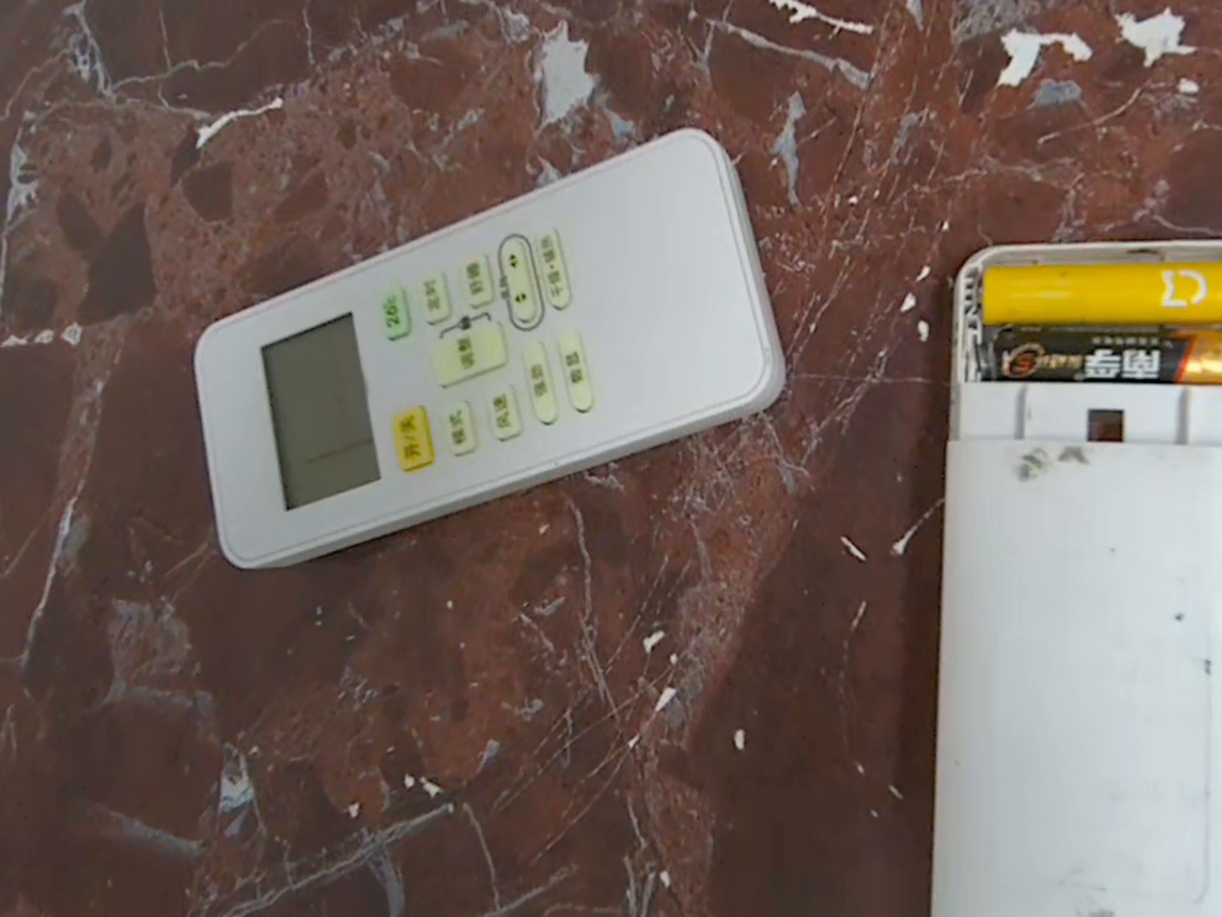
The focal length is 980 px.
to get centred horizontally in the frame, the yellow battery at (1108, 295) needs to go left.
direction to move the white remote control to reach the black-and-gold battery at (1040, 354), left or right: right
